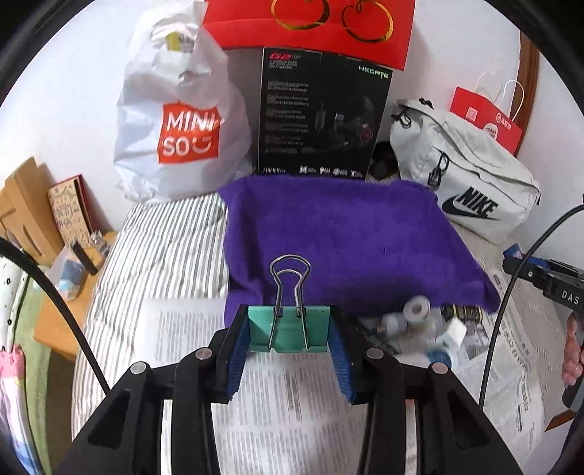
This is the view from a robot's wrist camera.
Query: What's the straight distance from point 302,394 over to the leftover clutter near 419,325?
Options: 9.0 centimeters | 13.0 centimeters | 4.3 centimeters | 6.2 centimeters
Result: 13.0 centimeters
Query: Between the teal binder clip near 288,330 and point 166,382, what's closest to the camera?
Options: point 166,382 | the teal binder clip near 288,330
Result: point 166,382
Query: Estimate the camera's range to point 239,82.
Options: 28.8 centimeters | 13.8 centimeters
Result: 28.8 centimeters
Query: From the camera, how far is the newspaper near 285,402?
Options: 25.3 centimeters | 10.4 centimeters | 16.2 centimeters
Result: 16.2 centimeters
